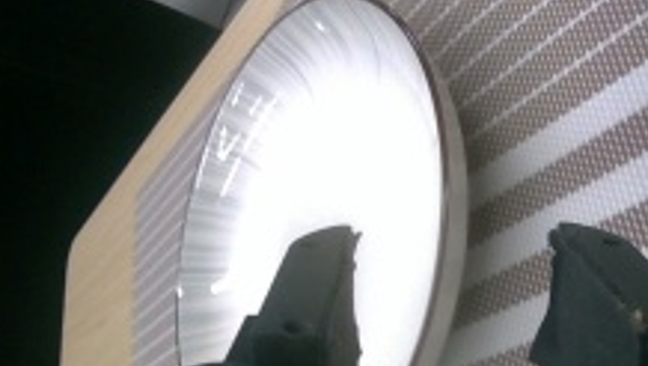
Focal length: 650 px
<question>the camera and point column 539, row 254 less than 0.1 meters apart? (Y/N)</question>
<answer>N</answer>
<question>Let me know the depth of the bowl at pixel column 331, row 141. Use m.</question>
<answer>approximately 0.264 meters</answer>
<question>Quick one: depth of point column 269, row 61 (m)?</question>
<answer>approximately 0.282 meters</answer>
